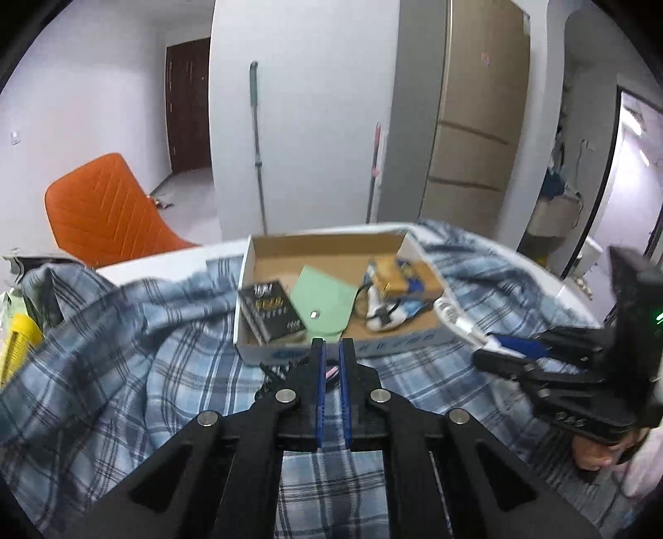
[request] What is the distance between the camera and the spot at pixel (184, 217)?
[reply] Maybe 213.3 cm.
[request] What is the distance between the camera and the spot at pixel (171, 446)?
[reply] Maybe 4.8 cm.
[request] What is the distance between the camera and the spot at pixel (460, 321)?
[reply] Maybe 18.0 cm.
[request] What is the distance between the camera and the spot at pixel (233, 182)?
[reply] Maybe 122.9 cm.
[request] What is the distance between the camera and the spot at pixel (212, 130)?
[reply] Maybe 101.9 cm.
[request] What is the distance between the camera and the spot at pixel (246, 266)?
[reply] Maybe 30.1 cm.
